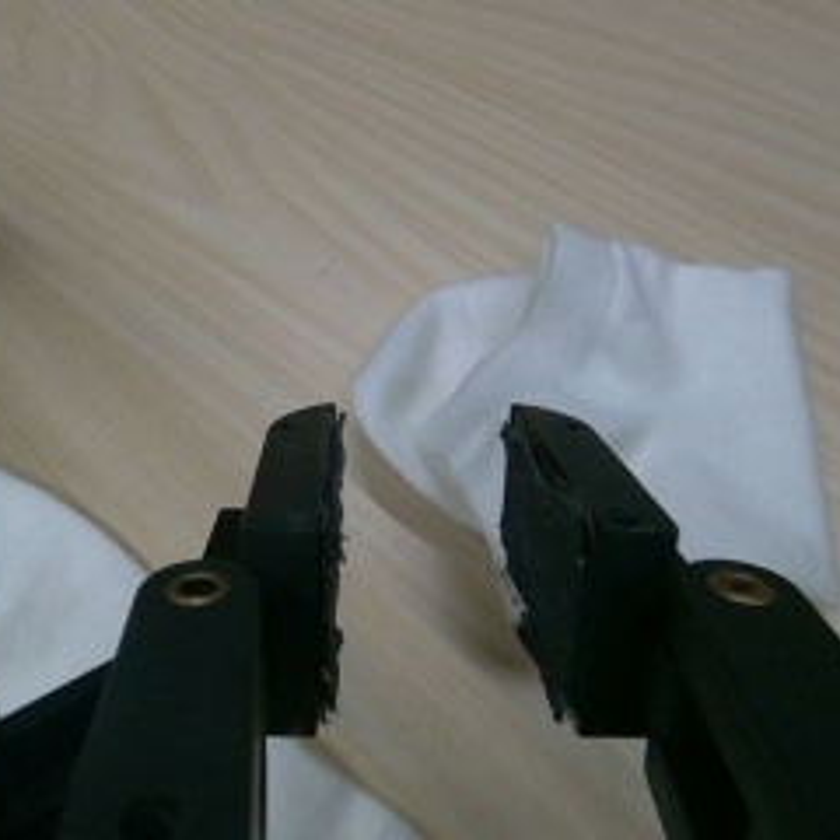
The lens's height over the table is 6.3 inches.
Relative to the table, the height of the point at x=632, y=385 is 0.6 inches.
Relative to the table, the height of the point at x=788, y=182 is 0.0 inches.
